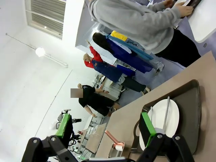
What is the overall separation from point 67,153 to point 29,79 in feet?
17.26

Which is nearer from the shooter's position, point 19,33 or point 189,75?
point 189,75

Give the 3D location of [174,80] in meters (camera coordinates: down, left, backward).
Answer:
(-0.014, -0.335, -0.561)

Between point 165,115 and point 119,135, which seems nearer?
point 165,115

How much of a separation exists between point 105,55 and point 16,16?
3717 mm

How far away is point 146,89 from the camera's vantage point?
264.6 cm

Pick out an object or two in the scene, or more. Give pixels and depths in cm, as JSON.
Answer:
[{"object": "plate", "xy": [172, 116], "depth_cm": 43.0}]

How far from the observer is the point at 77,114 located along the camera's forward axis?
16.094ft

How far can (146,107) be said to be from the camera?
667mm

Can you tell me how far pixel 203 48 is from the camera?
54.24 inches

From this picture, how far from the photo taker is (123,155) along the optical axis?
56.9 centimetres

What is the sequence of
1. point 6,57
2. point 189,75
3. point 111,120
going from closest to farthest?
point 189,75 → point 111,120 → point 6,57

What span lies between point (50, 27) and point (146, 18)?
4592 mm

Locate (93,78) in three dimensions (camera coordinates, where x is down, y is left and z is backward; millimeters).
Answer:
(-239, 717, -5742)

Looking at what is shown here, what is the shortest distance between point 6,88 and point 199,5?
218.78 inches

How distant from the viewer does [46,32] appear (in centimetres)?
414.1

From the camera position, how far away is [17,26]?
11.048 ft

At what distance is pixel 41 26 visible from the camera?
4062 millimetres
